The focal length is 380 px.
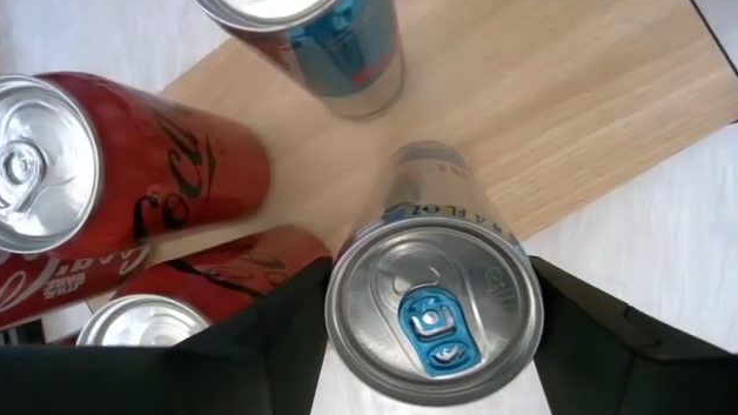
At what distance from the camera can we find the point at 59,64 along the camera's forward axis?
0.980ft

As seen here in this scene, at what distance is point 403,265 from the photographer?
87mm

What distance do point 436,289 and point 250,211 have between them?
158 mm

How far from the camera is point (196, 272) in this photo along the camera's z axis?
0.130 meters

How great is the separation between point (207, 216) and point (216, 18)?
97mm

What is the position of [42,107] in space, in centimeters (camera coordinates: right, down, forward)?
(-9.9, -3.0, 11.5)

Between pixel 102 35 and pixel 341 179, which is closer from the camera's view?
pixel 341 179

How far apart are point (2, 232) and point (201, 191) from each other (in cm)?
6.1

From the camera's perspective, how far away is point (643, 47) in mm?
198

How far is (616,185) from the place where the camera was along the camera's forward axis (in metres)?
0.204

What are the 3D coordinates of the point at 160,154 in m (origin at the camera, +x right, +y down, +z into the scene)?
(-0.074, -0.019, 0.135)

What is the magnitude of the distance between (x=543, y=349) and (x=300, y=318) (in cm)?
5.6

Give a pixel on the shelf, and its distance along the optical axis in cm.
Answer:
[582,126], 20.5 cm

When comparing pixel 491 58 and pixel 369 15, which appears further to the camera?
pixel 491 58

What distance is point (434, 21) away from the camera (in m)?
0.212

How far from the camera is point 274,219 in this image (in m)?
0.233

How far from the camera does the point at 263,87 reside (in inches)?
8.98
